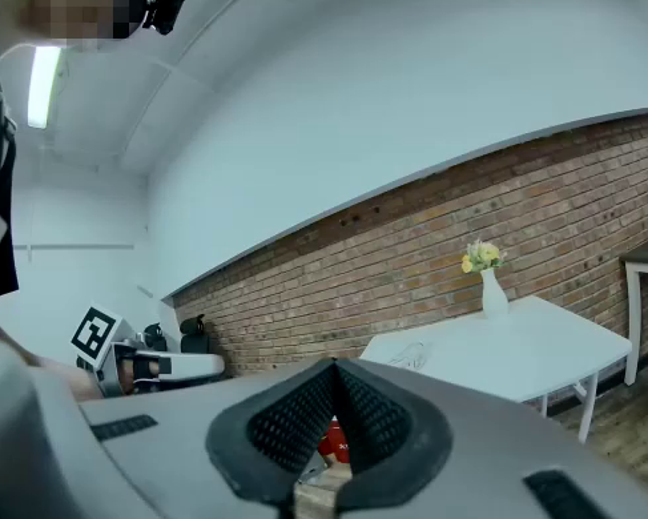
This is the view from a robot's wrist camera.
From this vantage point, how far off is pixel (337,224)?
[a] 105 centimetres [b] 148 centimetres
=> [a]
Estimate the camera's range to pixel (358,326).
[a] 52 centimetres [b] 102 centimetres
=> [b]
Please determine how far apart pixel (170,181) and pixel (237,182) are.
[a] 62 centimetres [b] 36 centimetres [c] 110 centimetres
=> [c]
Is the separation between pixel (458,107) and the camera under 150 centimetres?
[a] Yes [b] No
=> [a]
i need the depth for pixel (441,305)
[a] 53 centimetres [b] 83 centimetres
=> [b]
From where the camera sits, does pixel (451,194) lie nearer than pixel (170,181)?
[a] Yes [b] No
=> [a]
